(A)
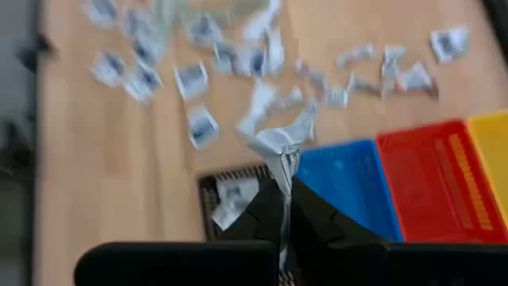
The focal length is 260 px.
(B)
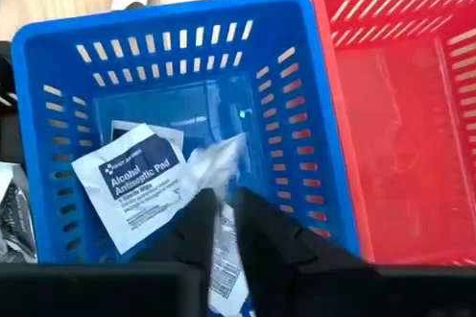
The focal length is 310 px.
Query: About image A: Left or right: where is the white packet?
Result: Right
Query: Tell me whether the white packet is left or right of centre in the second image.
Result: Left
